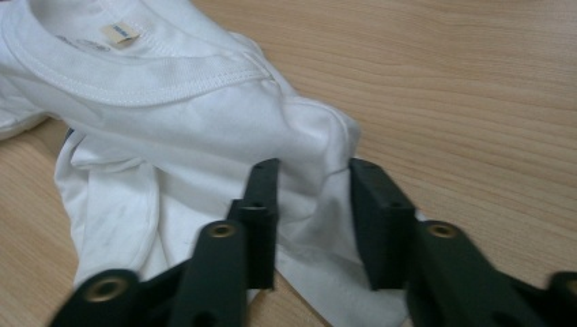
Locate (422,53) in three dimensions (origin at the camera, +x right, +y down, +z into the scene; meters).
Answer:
(0.083, -0.067, 0.181)

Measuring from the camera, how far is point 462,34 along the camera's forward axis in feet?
0.609

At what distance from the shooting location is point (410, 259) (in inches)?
2.82

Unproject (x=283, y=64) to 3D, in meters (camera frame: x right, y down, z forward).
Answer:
(-0.003, -0.064, 0.194)

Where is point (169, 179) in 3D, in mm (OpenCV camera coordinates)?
(-58, 8, 144)

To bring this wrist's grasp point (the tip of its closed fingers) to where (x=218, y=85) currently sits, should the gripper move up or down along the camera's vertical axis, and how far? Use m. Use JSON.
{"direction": "up", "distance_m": 0.037}

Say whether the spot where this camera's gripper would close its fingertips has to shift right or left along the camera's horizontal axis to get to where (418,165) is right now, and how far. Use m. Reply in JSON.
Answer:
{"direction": "right", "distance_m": 0.053}

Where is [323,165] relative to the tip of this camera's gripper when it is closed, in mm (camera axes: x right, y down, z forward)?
(4, -6, -4)

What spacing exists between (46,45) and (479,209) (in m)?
0.195

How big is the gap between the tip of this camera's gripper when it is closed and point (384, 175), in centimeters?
3.1

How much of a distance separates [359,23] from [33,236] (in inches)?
9.09

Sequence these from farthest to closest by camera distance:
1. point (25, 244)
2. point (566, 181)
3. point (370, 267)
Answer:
point (25, 244)
point (566, 181)
point (370, 267)

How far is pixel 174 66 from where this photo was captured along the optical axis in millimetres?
122

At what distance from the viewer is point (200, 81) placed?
11.6 centimetres

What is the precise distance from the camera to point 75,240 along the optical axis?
0.136m

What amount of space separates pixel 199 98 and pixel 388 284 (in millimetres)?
90

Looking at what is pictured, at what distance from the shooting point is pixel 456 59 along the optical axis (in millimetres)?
174

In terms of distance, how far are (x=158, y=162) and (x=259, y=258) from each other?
0.086 metres

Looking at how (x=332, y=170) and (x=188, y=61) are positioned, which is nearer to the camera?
(x=332, y=170)

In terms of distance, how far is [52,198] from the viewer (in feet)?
0.520

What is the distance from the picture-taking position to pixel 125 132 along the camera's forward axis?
13.0 centimetres

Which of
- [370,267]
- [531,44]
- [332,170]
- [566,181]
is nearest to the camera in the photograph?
[370,267]

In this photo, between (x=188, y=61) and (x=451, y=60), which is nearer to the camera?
(x=188, y=61)

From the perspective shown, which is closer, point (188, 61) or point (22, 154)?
point (188, 61)

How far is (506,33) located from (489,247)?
0.142 metres

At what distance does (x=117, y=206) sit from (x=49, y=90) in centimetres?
6.5

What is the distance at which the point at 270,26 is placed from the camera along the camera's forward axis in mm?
221
